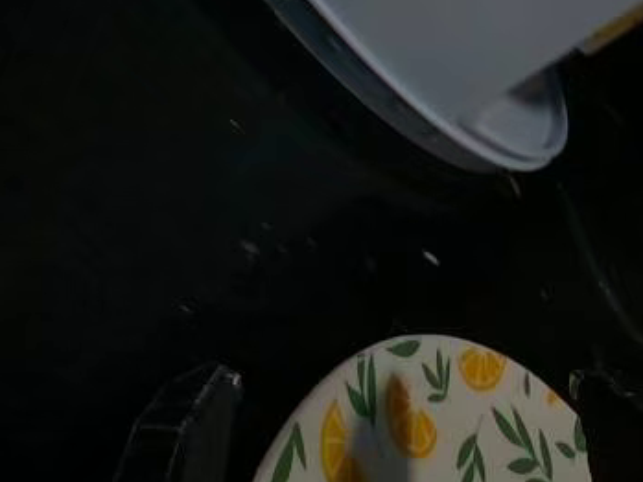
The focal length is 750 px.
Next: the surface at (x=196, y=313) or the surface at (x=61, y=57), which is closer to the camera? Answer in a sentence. For the surface at (x=196, y=313) versus the surface at (x=61, y=57), closer to the camera is the surface at (x=196, y=313).
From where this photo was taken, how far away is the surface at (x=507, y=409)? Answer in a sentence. The scene depth at the surface at (x=507, y=409) is 20.0 centimeters.
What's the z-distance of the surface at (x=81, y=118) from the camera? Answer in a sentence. From the lens, the surface at (x=81, y=118) is about 16.0 centimeters away.
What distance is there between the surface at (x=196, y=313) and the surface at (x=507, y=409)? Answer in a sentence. The distance of the surface at (x=196, y=313) from the surface at (x=507, y=409) is about 10.0 centimeters.
